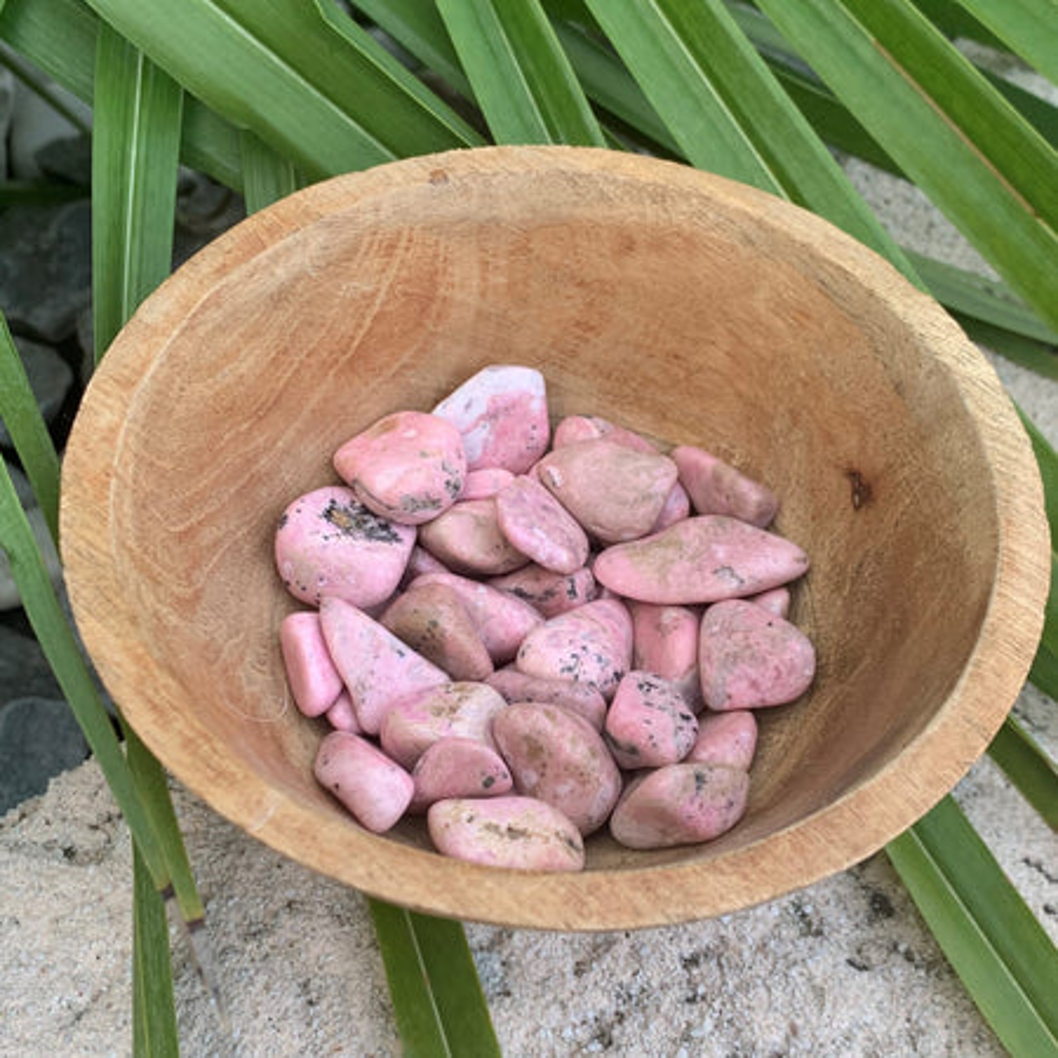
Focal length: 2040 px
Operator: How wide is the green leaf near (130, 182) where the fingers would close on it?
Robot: The span of the green leaf near (130, 182) from edge to edge is 1.5 centimeters.
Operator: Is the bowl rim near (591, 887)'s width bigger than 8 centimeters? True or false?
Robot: True.
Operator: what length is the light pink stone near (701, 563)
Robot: Measured along its longest side, the light pink stone near (701, 563) is about 3.5 centimeters.
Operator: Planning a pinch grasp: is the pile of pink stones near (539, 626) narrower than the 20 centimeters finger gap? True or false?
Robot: True.
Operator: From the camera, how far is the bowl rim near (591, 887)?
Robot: The bowl rim near (591, 887) has a depth from the camera of 26.7 centimeters.
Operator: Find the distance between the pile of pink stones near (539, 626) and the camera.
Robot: The pile of pink stones near (539, 626) appears at a camera distance of 32.7 centimeters.
